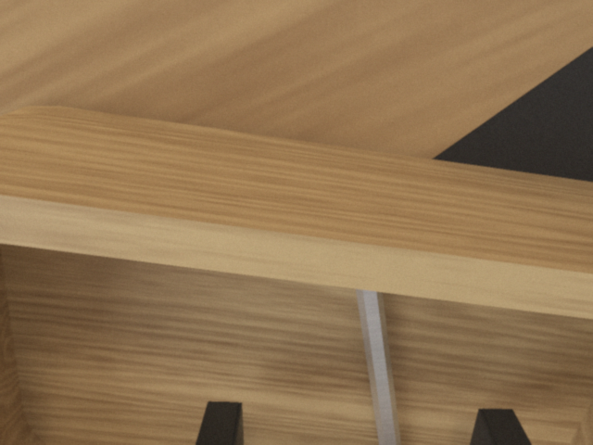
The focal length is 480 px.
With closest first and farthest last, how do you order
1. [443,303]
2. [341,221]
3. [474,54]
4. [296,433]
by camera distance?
[341,221], [474,54], [443,303], [296,433]

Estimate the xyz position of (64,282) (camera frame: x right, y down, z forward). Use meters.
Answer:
(-0.062, 0.016, 0.129)

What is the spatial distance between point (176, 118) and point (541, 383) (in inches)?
4.95

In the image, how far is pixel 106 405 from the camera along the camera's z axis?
148 mm

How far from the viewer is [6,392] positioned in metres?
0.137

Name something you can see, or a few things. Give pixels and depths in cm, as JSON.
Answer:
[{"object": "tray", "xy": [274, 336], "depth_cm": 13.6}]

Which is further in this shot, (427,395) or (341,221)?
(427,395)

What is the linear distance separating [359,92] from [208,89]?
0.034 meters

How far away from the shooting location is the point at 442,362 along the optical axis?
0.455ft

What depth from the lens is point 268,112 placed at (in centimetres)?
11.2

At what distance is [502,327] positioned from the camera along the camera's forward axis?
0.437ft

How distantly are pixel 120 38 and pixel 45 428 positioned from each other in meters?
0.122

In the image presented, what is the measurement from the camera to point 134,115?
0.370ft

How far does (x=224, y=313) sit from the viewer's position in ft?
0.435

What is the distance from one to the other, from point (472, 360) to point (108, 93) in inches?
4.68

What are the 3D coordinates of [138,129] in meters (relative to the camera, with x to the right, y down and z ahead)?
(-0.034, -0.020, 0.104)

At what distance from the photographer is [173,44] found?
0.106 metres

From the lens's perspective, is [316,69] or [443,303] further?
[443,303]
